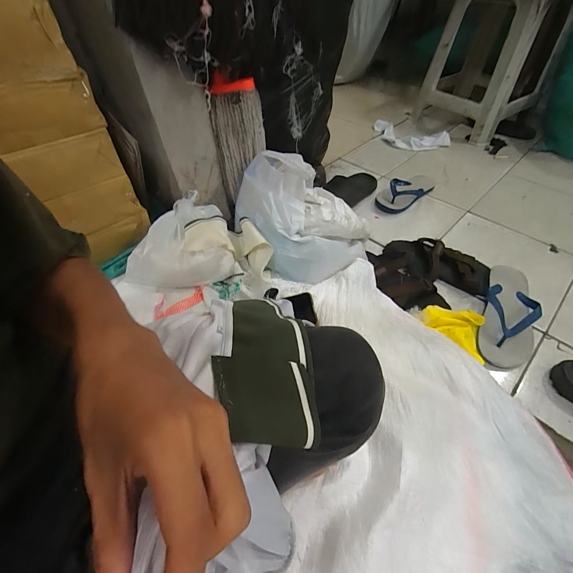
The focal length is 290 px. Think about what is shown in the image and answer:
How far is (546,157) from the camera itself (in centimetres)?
104.2

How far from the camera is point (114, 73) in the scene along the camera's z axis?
53.9cm

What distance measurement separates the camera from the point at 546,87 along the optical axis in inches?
45.15

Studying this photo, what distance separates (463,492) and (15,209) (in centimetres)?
56.7

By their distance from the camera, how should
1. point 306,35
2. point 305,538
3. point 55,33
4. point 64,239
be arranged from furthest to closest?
point 306,35 → point 55,33 → point 305,538 → point 64,239

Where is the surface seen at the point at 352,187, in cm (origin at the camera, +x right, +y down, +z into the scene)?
(20.2, -30.3, 90.1)

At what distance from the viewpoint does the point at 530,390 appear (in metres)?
0.55

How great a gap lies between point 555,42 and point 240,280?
4.549 feet

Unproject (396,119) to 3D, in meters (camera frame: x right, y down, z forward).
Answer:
(0.484, -0.736, 1.292)

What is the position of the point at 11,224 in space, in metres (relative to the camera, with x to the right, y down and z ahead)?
(-0.210, -0.048, 0.224)

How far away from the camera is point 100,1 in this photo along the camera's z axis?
0.43 meters

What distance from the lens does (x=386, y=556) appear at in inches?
12.65

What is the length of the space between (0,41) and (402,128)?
1357 millimetres

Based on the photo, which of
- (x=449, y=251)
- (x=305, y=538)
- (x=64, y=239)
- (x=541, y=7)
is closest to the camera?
(x=64, y=239)

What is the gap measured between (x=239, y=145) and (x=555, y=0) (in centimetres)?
111.6

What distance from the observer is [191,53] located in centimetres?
46.6

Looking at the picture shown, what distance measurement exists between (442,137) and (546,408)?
0.98 m

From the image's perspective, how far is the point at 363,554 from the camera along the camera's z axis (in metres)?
0.32

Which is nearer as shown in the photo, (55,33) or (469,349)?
(55,33)

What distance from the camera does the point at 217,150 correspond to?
66.0cm

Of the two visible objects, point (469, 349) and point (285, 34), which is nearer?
point (285, 34)

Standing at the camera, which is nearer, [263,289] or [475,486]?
[475,486]

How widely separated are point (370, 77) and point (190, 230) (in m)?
1.55
